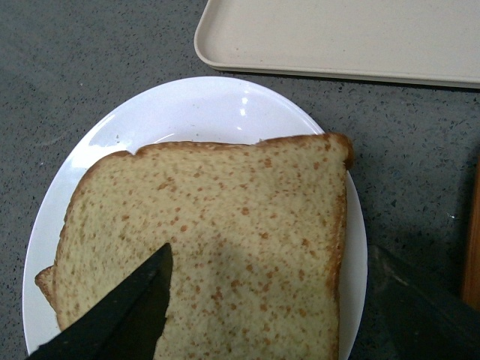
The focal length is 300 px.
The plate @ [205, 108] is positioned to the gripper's left.
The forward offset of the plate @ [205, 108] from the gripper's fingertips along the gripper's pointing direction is 0.120 m.
